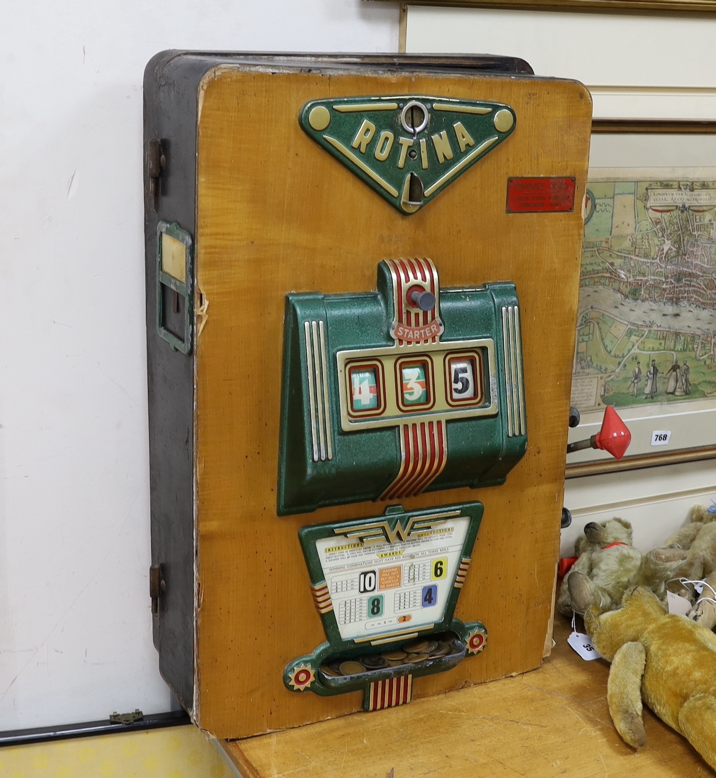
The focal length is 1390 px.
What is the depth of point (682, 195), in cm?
181.7
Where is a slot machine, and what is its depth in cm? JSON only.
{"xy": [354, 373], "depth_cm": 140.6}
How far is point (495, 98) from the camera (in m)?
1.434
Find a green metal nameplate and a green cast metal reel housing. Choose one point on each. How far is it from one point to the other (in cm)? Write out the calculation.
Green metal nameplate: pixel (407, 140), depth ≈ 139.7 cm
Green cast metal reel housing: pixel (399, 430), depth ≈ 142.8 cm
Gap in the image plane ≈ 29.2 cm
Depth gap = 142.8 − 139.7 = 3.1 cm
Distance = √(gap in the image plane² + depth gap²) = √(29.2² + 3.1²) = 29.4 cm
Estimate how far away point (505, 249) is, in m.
1.491
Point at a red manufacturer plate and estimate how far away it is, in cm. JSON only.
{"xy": [540, 195], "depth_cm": 149.0}
